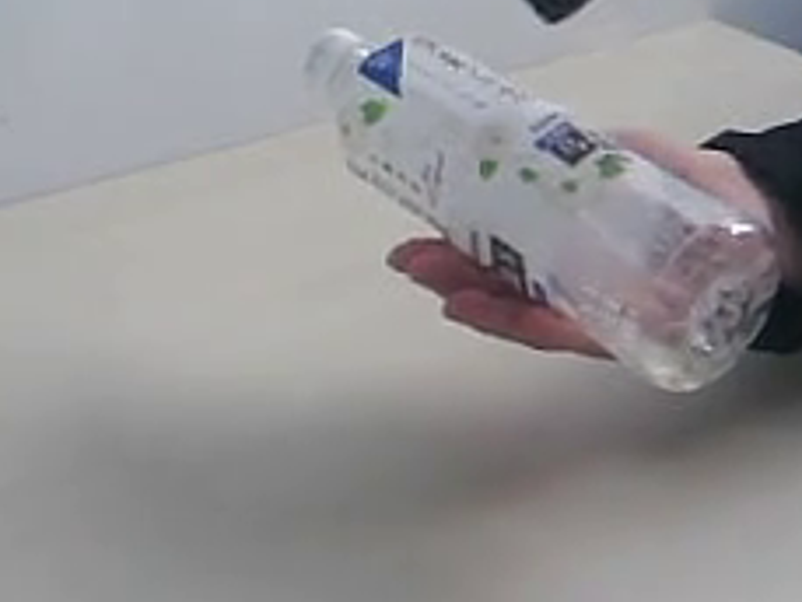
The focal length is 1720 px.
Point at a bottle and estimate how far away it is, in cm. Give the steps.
Position in the image: (667, 278)
Edge pixels: (487, 268), (578, 123)
Span in pixels = √((578 - 487)² + (268 - 123)²) = 171 px
Physical span ≈ 5.6 cm
Distance = focal length · physical span / span in pixels = 1720 · 5.6 / 171 = 56.3 cm
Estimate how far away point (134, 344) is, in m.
0.70
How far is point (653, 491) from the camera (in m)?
0.63
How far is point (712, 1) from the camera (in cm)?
111.2
